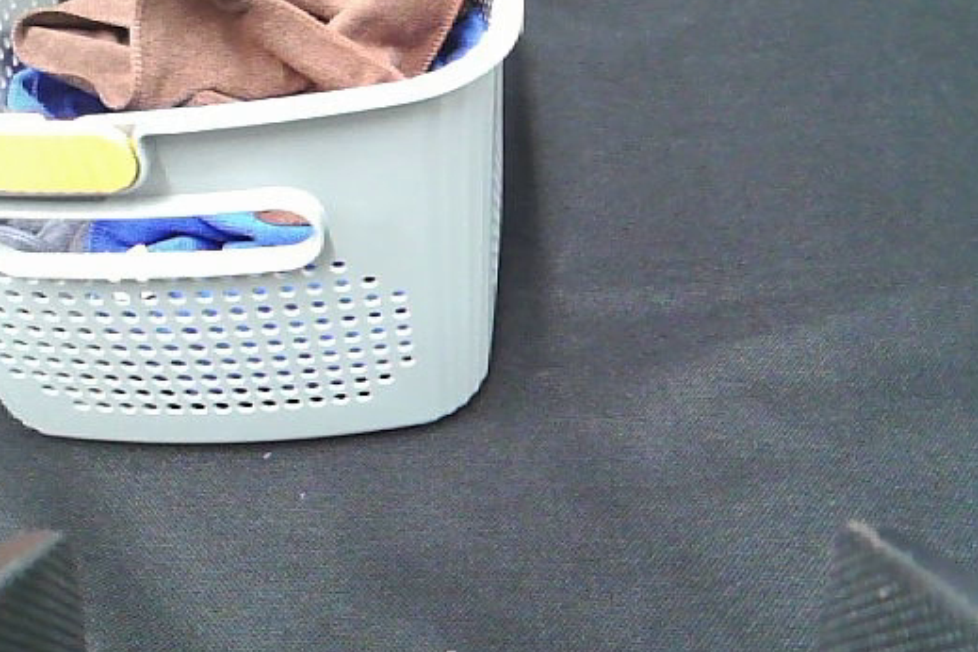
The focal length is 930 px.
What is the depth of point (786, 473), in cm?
40.3
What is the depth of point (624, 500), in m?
0.40
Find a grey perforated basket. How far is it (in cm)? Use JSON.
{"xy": [234, 336], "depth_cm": 36.1}
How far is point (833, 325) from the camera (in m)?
0.45
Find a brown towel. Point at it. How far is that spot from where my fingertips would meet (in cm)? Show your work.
Where the fingertips would meet: pixel (454, 595), depth: about 12.1 cm
Brown towel: pixel (260, 17), depth: about 43.4 cm
Ahead = object depth - fingertip depth = 43.4 - 12.1 = 31.3 cm
Right of the fingertips: about -9.0 cm
Down from the fingertips: about -18.6 cm
Straight-line distance = sqrt(ahead^2 + right^2 + down^2) = sqrt(31.3^2 + (-9.0)^2 + (-18.6)^2) = 37.5 cm
